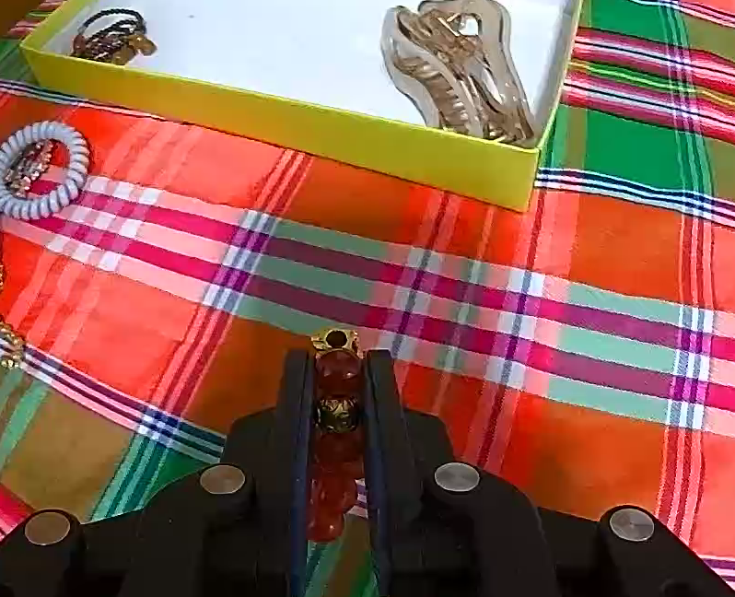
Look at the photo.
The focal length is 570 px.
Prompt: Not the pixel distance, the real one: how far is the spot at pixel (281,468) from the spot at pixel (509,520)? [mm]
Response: 35

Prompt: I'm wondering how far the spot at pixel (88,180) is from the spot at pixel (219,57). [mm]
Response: 95

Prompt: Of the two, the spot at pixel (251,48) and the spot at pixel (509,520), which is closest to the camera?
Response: spot at pixel (509,520)

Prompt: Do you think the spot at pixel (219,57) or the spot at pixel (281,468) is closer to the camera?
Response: spot at pixel (281,468)

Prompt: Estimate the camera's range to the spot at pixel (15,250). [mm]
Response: 218

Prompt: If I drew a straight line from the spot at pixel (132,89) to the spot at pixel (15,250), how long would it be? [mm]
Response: 94

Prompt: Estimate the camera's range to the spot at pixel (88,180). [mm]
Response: 235

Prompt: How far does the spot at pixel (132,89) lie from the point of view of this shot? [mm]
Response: 239

